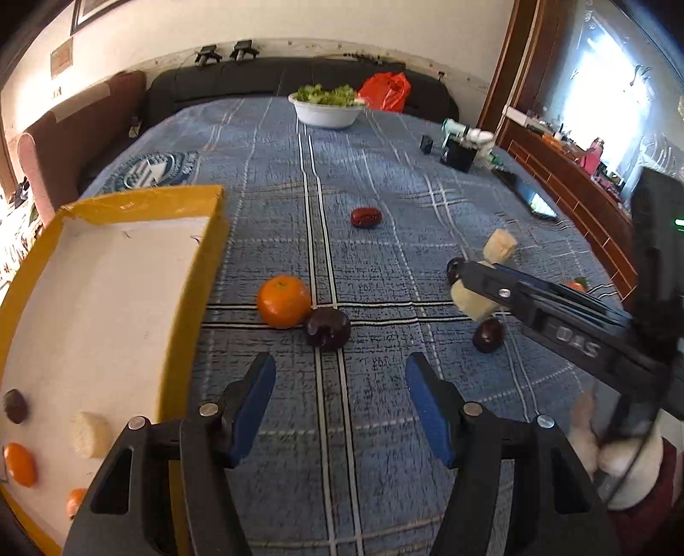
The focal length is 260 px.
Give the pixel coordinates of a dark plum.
[328, 328]
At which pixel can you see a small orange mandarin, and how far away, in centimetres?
[283, 302], 15.8 cm
